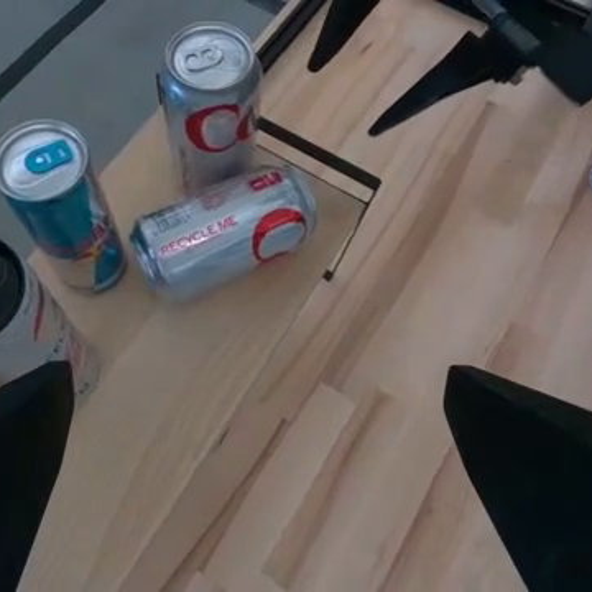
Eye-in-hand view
If a sheet slid horizontally across the camera's lens and covered the blue-topped can @ (45, 178) before the paler can @ (201, 240), which side did it come in from, right or left?
[a] right
[b] left
Answer: [b] left
Which side of the paler can @ (201, 240) is the midpoint between the blue-topped can @ (45, 178) and the paler can @ (201, 240), left or right?
[a] left
[b] right
Answer: [a] left
